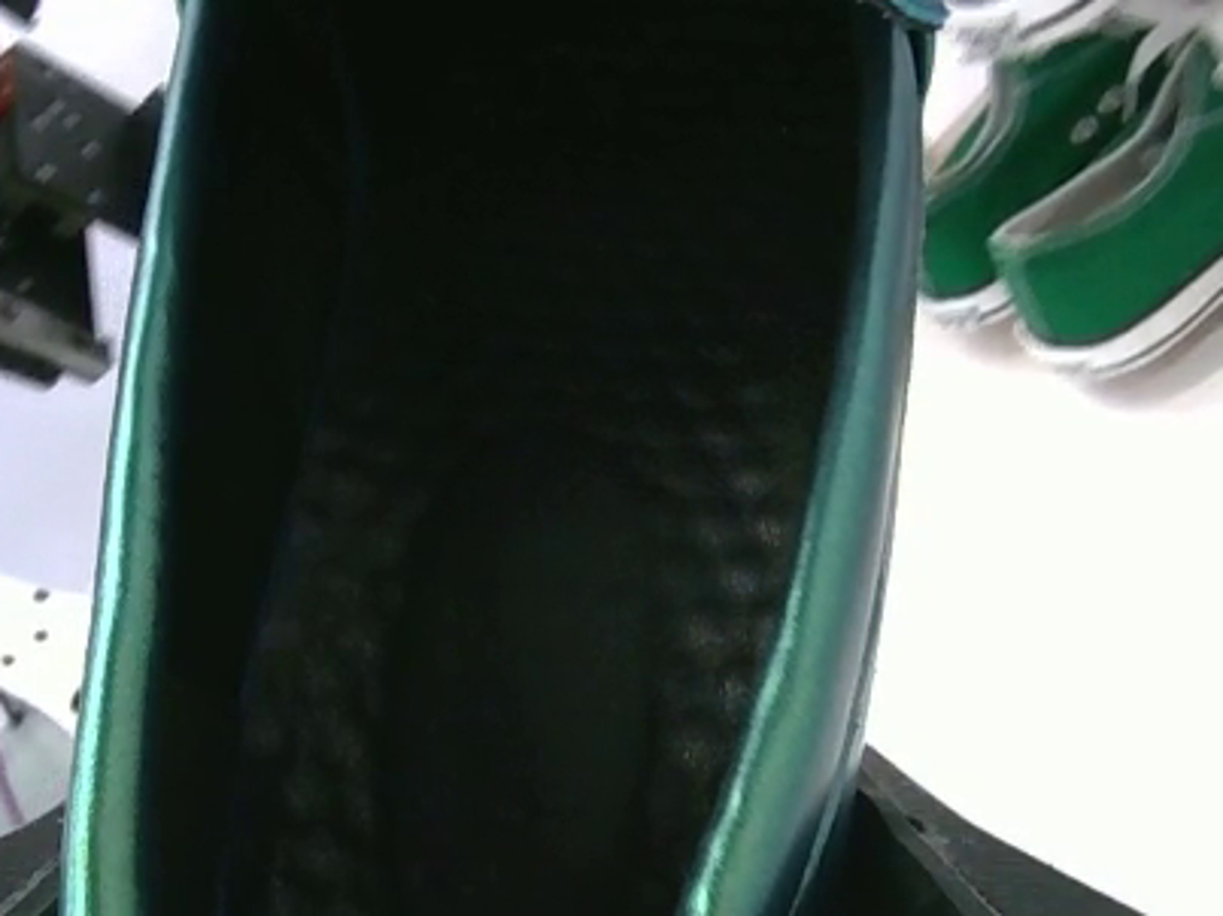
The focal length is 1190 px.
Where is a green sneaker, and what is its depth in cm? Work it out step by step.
Pixel: (1127, 256)
Opposite edges: (1099, 165), (1218, 302)
Size in pixels = sqrt((1218 - 1099)**2 + (302 - 165)**2) = 181 px
Physical size ~ 7.1 cm
Distance from the camera = focal length * physical size / size in pixels = 1190 * 7.1 / 181 = 46.7 cm
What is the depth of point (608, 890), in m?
0.133
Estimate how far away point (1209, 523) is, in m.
0.462
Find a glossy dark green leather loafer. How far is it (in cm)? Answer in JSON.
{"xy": [520, 335], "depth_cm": 15.7}
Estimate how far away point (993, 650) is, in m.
0.490
